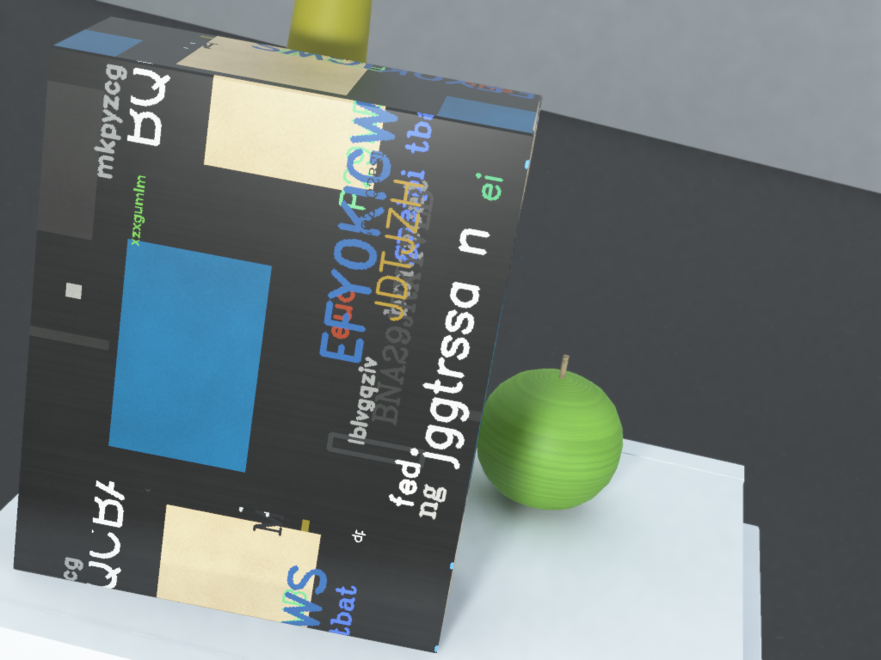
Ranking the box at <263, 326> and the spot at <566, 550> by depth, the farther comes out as the spot at <566, 550>.
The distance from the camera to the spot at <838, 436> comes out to 8 feet.
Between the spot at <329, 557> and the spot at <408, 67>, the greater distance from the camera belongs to the spot at <408, 67>.
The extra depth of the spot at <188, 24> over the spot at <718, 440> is 7 feet.
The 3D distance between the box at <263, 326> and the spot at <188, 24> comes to 14 feet.
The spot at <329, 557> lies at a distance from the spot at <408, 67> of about 13 feet.
